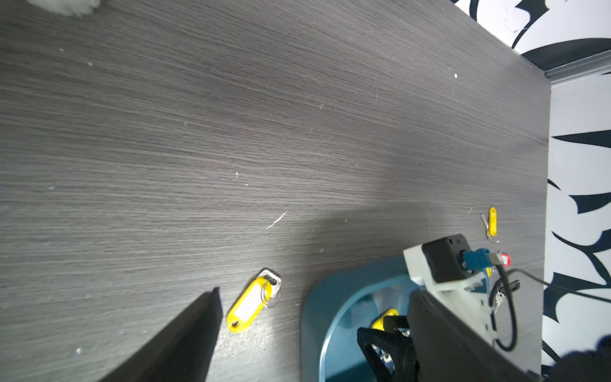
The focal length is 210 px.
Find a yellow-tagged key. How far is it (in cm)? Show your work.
Location: (251, 303)
Endpoints: (242, 293), (261, 310)
Span in pixels = sqrt((261 - 242)^2 + (310 - 293)^2) = 25 px
Real span ≈ 2.3 cm
Depth = focal length * real span / span in pixels = 210 * 2.3 / 25 = 19.3 cm
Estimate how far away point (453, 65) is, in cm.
35.8
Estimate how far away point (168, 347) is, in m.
0.06
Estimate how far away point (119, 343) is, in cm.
15.8
